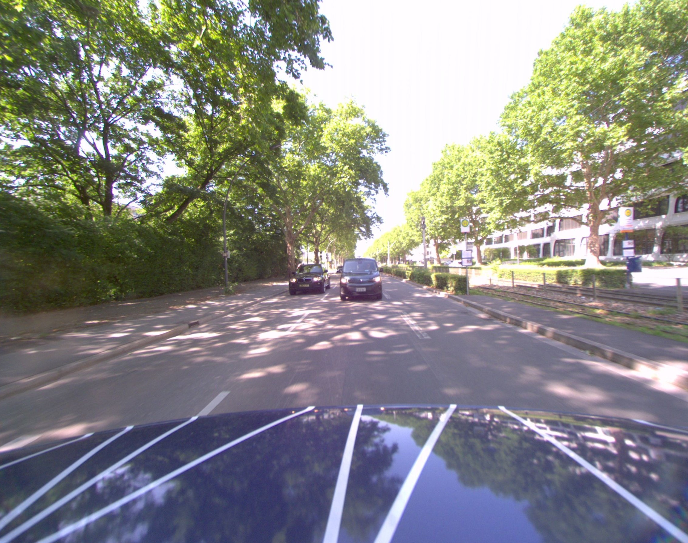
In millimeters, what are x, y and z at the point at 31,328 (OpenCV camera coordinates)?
(-8938, 1631, 8546)

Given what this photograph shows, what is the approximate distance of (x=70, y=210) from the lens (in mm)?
10898

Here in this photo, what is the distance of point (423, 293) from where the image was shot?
14.3 m

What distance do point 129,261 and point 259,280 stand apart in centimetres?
1647

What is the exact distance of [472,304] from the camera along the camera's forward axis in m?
9.62

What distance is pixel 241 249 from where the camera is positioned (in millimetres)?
26988

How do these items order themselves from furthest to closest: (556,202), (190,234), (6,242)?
(556,202) > (190,234) > (6,242)

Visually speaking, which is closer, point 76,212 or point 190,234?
point 76,212

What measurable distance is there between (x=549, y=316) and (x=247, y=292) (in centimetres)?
1564

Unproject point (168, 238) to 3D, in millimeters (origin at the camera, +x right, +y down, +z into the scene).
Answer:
(-9072, -1715, 14984)

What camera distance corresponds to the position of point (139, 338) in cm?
692

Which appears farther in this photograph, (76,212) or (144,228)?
(144,228)

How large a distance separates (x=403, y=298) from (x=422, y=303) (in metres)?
1.49

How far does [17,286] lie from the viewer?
9269 mm

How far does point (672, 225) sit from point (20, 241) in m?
44.8

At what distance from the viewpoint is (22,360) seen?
17.8ft

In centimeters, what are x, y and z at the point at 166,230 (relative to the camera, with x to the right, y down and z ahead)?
(-927, -218, 1508)

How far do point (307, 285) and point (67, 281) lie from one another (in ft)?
29.9

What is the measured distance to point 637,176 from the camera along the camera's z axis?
22.0m

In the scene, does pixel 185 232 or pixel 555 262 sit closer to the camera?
pixel 185 232

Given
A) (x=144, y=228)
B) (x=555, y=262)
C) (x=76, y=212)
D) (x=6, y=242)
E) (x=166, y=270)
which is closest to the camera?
(x=6, y=242)

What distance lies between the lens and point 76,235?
10.7 metres

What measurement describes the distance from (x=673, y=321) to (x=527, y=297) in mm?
4937
